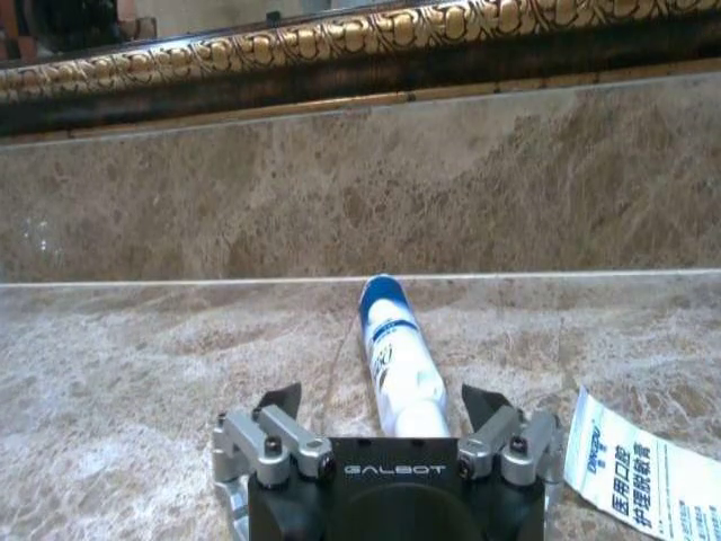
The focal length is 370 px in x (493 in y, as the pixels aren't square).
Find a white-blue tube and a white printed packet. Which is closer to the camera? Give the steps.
White-blue tube: pixel (397, 358), depth ≈ 21.2 cm
White printed packet: pixel (641, 470), depth ≈ 18.0 cm
Depths: 18.0 < 21.2
Answer: white printed packet
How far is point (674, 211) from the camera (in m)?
0.295
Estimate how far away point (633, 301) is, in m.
0.286
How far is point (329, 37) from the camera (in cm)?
29.8
